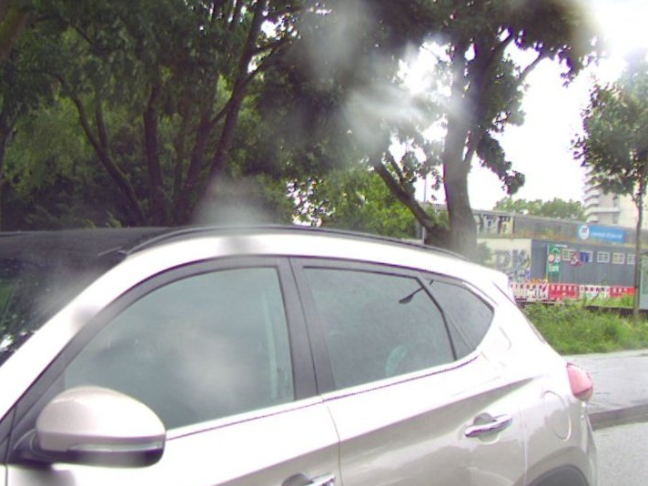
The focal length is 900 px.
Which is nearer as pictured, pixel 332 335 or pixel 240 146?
pixel 332 335

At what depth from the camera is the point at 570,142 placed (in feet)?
80.7

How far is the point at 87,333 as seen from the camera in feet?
11.8

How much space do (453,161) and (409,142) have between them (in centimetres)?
538

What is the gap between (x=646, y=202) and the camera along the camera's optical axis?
24.2 m

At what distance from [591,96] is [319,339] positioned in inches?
884

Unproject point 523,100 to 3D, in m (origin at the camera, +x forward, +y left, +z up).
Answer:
(20.16, -3.90, 2.79)

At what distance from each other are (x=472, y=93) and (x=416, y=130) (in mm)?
4580

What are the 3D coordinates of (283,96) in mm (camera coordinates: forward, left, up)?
(14010, 661, 2134)

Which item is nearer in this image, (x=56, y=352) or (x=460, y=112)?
(x=56, y=352)

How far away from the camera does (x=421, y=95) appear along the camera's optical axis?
75.8 feet

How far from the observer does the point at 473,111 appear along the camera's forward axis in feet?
57.2

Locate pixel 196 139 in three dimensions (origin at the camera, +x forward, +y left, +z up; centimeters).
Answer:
(2257, 319, 249)

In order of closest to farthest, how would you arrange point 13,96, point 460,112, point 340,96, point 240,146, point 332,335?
1. point 332,335
2. point 340,96
3. point 460,112
4. point 13,96
5. point 240,146

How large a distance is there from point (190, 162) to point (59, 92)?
1224 centimetres

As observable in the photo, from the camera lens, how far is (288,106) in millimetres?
13998

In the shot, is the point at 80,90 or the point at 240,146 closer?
the point at 80,90

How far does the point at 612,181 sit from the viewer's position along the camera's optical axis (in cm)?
2450

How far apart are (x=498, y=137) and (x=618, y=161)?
5302 mm

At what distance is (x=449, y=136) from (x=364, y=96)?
3.46m

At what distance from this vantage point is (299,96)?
13.9 metres

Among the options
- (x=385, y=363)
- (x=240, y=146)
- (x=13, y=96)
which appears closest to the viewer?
(x=385, y=363)

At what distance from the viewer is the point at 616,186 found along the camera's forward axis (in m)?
24.5
